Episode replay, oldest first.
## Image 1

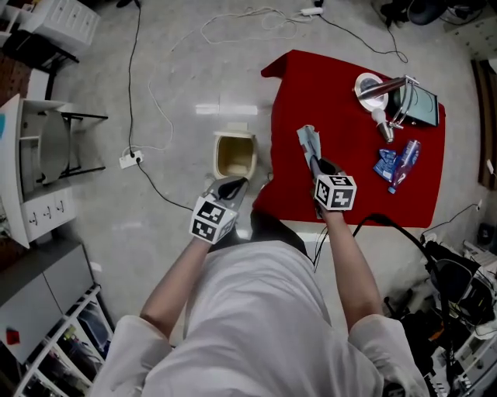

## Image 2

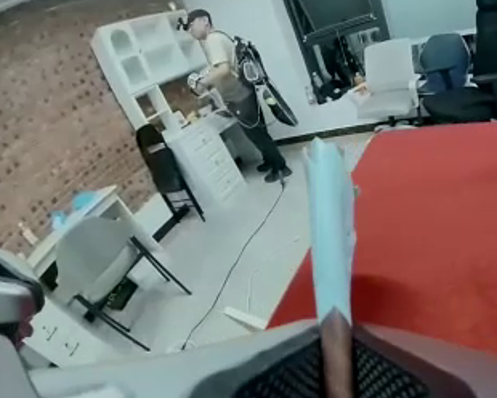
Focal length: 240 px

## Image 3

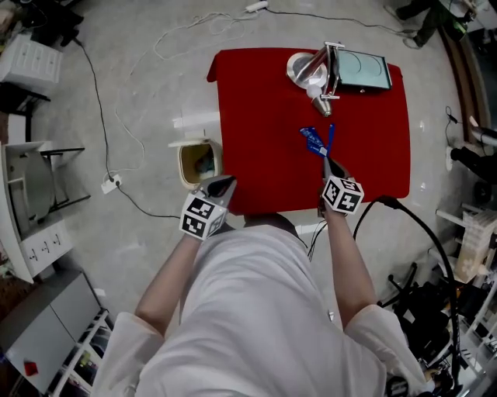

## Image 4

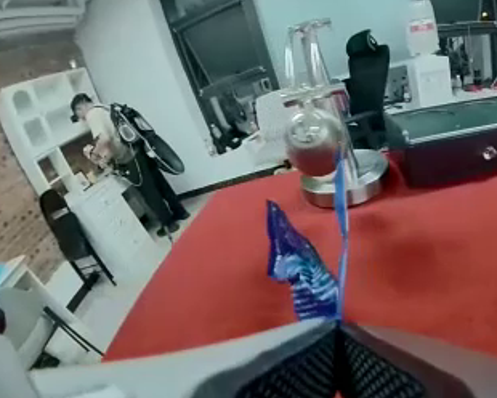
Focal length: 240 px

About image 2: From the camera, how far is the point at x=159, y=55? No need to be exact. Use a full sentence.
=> The distance from the camera to the point at x=159, y=55 is 2.3 metres.
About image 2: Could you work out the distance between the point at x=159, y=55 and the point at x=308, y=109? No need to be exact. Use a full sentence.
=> The direct distance between the point at x=159, y=55 and the point at x=308, y=109 works out to 1.6 metres.
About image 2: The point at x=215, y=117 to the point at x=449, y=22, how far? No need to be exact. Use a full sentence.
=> The segment joining the point at x=215, y=117 and the point at x=449, y=22 has a length of 2.4 metres.
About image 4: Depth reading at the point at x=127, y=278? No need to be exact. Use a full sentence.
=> As far as I can tell, the point at x=127, y=278 is 2.2 metres from the camera.
